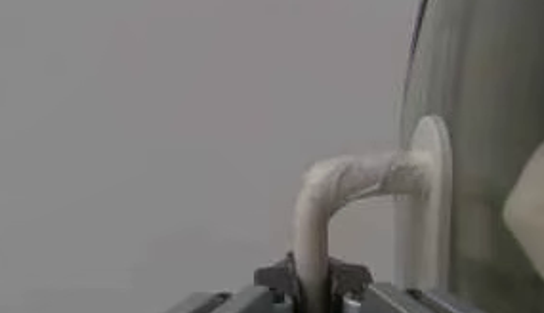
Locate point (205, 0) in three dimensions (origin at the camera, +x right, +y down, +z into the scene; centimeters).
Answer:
(-5.3, -12.3, 49.0)

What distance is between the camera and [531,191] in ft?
0.881

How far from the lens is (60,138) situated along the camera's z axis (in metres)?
0.486

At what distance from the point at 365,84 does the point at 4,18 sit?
287 mm

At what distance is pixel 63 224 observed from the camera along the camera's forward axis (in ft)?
1.607

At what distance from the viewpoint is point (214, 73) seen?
0.494m

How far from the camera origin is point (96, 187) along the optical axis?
491mm

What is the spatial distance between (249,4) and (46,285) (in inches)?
10.63

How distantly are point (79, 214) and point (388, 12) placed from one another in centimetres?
29.2

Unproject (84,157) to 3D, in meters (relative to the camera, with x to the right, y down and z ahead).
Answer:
(-0.146, 0.000, 0.489)

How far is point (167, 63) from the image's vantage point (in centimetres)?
49.0

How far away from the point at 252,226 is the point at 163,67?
14.3 cm

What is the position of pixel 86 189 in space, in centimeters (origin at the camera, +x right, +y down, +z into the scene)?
(-14.4, 2.5, 49.0)

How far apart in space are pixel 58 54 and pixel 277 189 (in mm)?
201

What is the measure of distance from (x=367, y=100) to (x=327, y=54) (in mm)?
49

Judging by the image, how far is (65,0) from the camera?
18.98 inches

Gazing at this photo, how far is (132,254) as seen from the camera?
0.495 meters

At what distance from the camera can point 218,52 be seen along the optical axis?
493 millimetres
